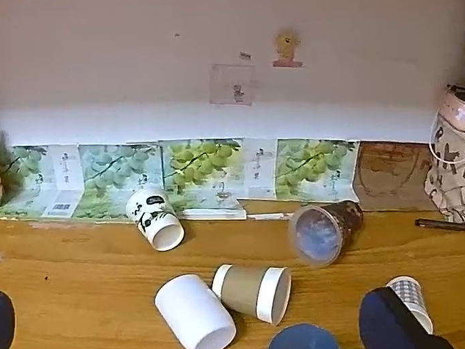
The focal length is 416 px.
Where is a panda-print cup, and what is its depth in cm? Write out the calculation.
Location: (155, 218)
Edges: (135, 192), (177, 245)
Size in pixels = sqrt((177 - 135)^2 + (245 - 192)^2) = 68 px
True size: about 10.5 cm
Depth = focal length * true size / size in pixels = 416 * 10.5 / 68 = 64.2 cm
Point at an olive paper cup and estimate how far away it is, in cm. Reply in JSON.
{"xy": [252, 292], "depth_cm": 46.1}
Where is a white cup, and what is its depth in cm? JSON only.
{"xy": [195, 315], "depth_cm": 43.6}
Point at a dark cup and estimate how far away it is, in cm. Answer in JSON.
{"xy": [324, 232], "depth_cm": 56.7}
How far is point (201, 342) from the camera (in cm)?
41.9
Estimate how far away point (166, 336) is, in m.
0.470
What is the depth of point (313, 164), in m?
0.736
